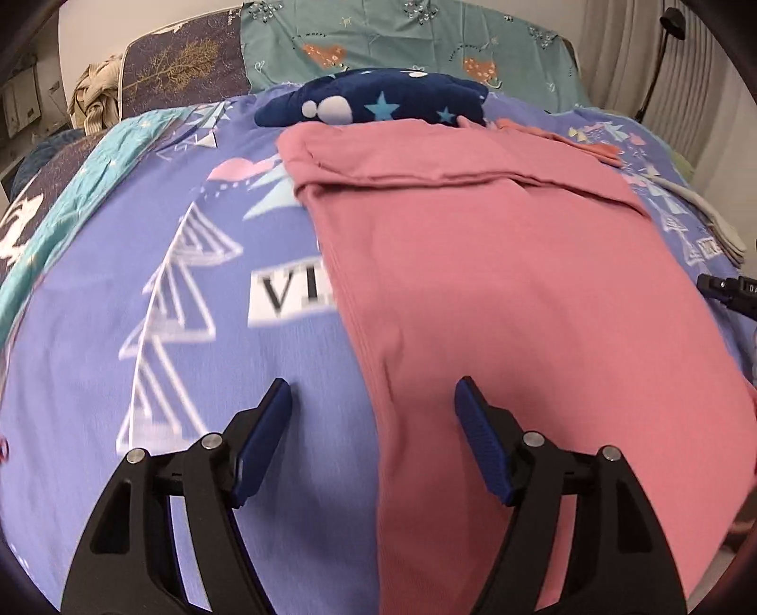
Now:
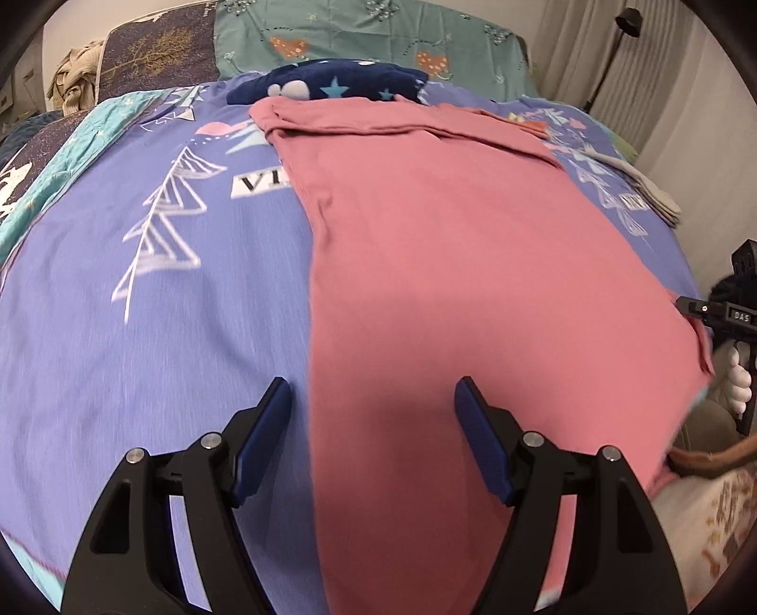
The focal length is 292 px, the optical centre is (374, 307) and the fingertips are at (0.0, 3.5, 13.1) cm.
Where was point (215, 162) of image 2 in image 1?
[228, 235]
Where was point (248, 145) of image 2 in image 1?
[272, 208]
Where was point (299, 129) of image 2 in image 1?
[341, 183]
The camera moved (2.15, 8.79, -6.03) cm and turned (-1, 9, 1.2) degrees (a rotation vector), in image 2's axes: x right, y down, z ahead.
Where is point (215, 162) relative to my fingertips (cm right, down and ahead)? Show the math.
In image 1: (228, 235)
Lens distortion: too large to triangulate
Depth ≈ 22.5 cm
Right of the camera ≈ -15.4 cm
Down from the camera ≈ -14.0 cm
Offset = (right, down, depth) - fingertips = (-15.4, -14.0, 22.5) - (0.0, 3.5, 13.1) = (-15.4, -17.5, 9.4) cm
Between the fingers? no
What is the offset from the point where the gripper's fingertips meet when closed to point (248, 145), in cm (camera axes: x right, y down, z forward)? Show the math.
In image 1: (272, 208)
Lens distortion: too large to triangulate
Depth ≈ 24.4 cm
Right of the camera ≈ -12.9 cm
Down from the camera ≈ -16.5 cm
Offset = (right, down, depth) - fingertips = (-12.9, -16.5, 24.4) - (0.0, 3.5, 13.1) = (-12.9, -20.0, 11.3) cm
Between the fingers? no
